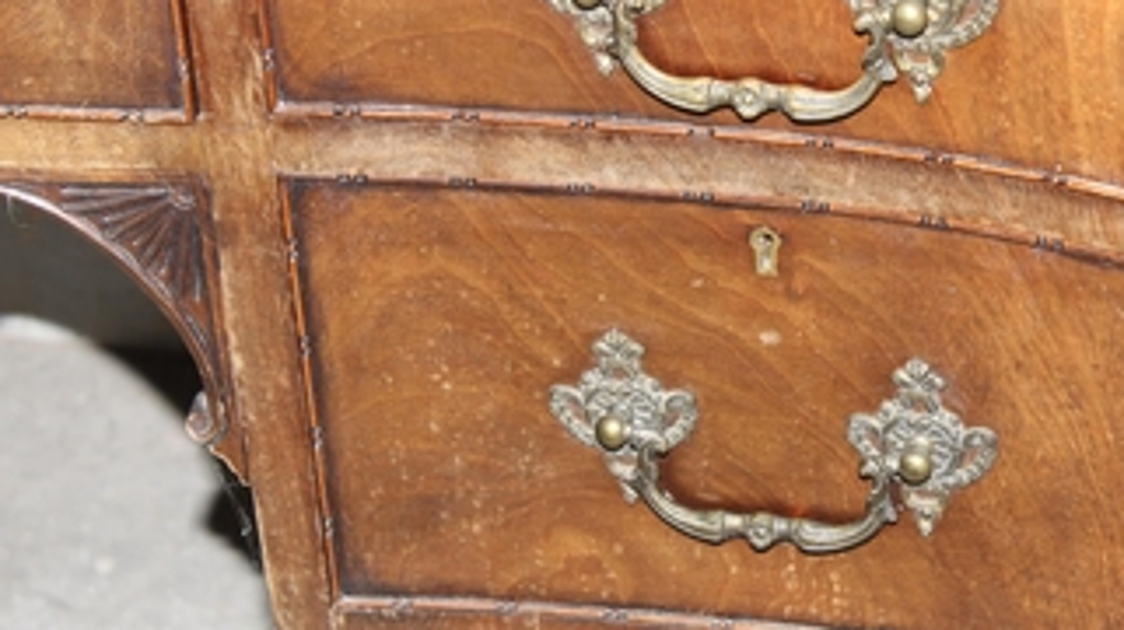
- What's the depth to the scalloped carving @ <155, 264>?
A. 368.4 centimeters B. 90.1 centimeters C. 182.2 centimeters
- C. 182.2 centimeters
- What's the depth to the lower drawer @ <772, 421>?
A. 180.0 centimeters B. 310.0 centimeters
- A. 180.0 centimeters
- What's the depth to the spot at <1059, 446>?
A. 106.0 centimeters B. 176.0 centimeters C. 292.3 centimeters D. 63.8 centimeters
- B. 176.0 centimeters
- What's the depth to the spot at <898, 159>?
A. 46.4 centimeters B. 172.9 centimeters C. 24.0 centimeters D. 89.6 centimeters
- B. 172.9 centimeters
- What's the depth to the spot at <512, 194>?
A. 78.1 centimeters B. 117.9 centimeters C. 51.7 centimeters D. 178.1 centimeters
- D. 178.1 centimeters
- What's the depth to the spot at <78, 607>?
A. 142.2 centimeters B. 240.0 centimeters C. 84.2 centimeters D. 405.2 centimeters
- B. 240.0 centimeters
